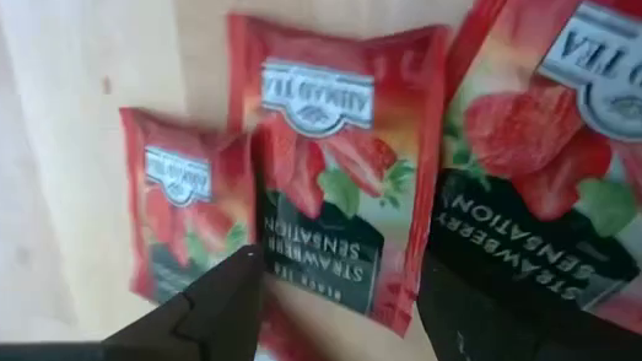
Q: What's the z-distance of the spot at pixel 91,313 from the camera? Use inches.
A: around 6.8 inches
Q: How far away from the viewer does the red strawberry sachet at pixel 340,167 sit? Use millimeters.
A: around 96 millimeters
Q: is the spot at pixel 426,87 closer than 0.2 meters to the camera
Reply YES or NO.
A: YES
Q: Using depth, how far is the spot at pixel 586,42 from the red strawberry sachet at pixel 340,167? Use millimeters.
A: around 53 millimeters
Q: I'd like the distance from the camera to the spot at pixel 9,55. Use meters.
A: around 0.148 meters
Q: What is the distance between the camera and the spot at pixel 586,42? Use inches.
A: around 2.8 inches
